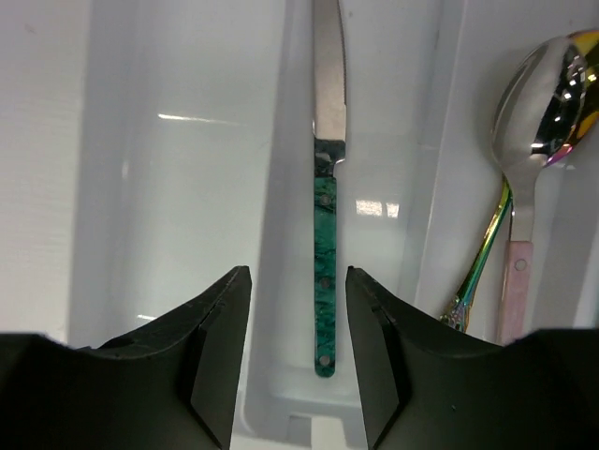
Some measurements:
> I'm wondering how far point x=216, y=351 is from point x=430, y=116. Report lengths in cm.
17 cm
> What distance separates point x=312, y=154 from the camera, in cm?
20 cm
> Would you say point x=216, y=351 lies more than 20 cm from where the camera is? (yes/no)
no
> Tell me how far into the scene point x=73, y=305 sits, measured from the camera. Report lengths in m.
0.19 m
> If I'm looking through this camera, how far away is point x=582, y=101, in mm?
167 mm
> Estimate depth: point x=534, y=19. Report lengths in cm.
19 cm
